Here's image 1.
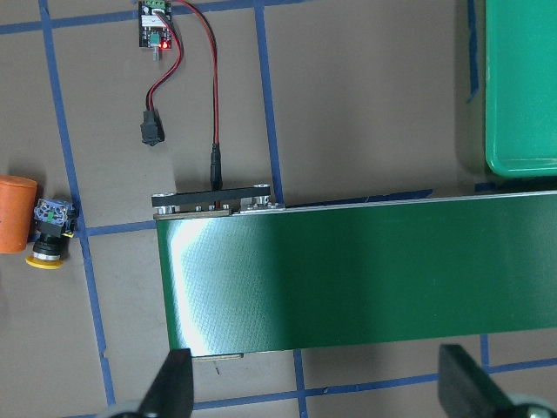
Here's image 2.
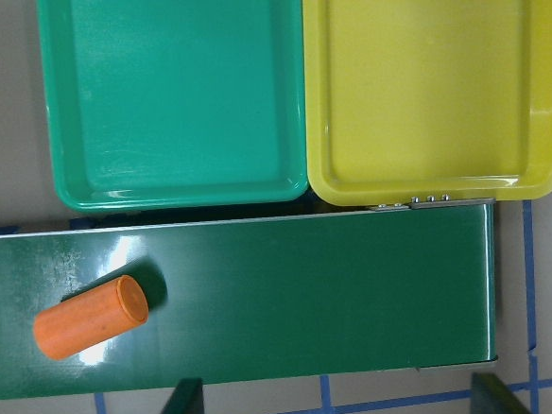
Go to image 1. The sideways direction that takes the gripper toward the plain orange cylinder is left.
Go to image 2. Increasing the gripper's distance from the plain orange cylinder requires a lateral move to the right.
